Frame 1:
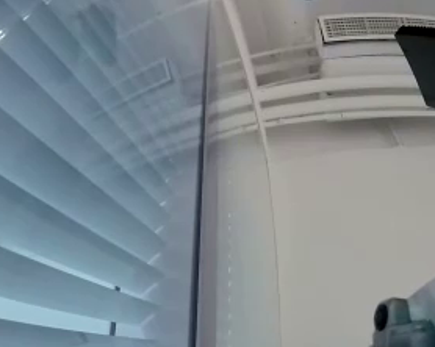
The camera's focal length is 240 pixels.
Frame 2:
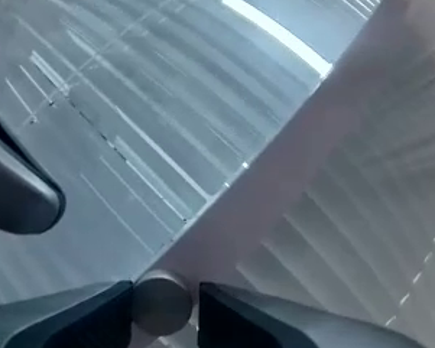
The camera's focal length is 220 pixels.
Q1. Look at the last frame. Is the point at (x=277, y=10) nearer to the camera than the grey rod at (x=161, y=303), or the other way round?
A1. The grey rod at (x=161, y=303).

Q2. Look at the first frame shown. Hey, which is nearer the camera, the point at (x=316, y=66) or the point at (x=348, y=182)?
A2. The point at (x=348, y=182).

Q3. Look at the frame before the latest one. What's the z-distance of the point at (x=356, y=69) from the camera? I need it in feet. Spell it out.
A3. Six feet.

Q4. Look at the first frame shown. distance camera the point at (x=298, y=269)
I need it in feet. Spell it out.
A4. Five feet.

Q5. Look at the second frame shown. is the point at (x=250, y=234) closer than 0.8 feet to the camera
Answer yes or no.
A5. Yes.

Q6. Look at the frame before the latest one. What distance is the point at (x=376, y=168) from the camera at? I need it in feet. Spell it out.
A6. Six feet.

